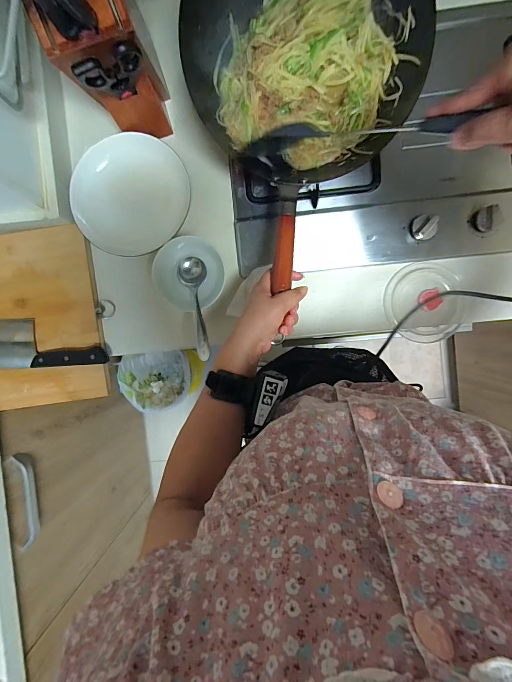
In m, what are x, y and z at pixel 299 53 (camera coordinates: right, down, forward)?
(0.060, -0.392, 0.433)

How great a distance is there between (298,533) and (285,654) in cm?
5.6

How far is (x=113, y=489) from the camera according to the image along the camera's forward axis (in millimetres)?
1034

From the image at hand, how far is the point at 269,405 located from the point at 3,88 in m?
0.517

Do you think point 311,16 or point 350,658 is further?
point 311,16

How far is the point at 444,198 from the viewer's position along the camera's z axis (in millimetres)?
593

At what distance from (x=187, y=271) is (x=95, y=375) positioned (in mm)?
237

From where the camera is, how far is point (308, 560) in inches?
6.98

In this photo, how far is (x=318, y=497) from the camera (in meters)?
0.211

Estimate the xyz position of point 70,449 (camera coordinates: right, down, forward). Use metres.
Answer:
(-0.510, 0.299, 0.877)

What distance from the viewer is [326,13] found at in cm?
42.3

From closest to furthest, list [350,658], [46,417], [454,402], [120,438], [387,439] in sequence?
[350,658], [387,439], [46,417], [120,438], [454,402]

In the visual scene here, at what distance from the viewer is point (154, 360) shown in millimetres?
1108

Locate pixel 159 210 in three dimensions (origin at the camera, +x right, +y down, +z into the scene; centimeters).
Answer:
(-16.3, -22.1, 54.0)

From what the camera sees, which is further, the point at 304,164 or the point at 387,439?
the point at 304,164

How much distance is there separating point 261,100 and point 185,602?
56.8 cm

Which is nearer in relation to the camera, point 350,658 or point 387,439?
point 350,658

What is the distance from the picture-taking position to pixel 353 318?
0.532 metres

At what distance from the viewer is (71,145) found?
1.867 feet

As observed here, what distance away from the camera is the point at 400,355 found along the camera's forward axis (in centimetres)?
136.3

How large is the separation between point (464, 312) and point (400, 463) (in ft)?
1.379

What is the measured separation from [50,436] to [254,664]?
33.37 inches

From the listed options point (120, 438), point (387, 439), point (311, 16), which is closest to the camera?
point (387, 439)
